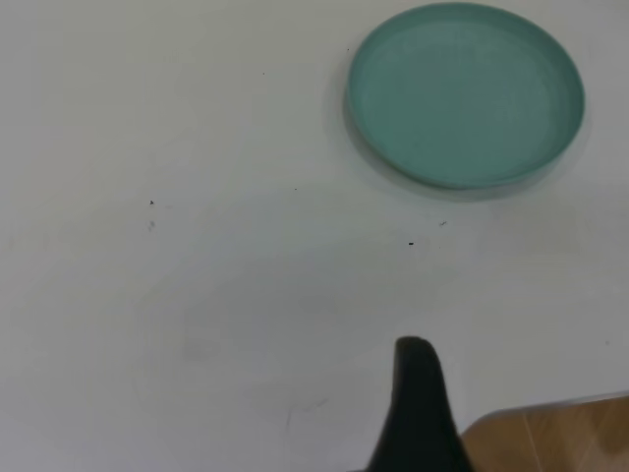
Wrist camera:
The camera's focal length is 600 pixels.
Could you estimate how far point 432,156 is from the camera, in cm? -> The depth of point 432,156 is 51 cm.
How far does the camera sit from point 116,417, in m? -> The z-distance from the camera to point 116,417 is 0.42 m.
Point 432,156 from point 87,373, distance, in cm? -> From point 432,156 to point 87,373 it is 32 cm.
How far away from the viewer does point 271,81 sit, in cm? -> From where the picture was taken, point 271,81 is about 55 cm away.
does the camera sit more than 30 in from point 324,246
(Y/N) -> N.
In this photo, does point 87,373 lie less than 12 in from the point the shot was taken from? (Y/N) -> N.
